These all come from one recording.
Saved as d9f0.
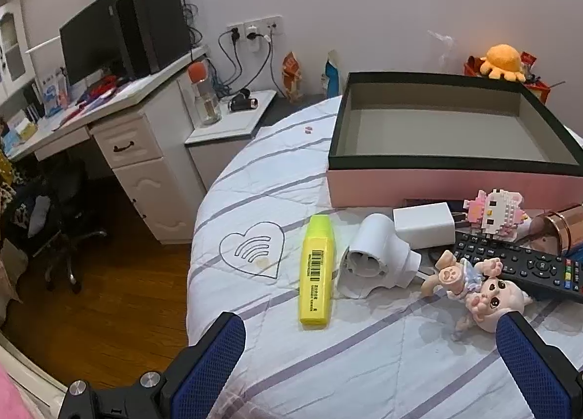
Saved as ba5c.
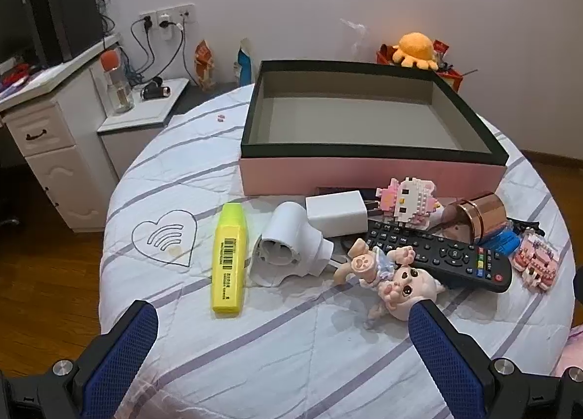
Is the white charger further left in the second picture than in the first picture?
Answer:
Yes.
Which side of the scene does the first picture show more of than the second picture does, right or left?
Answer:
Left.
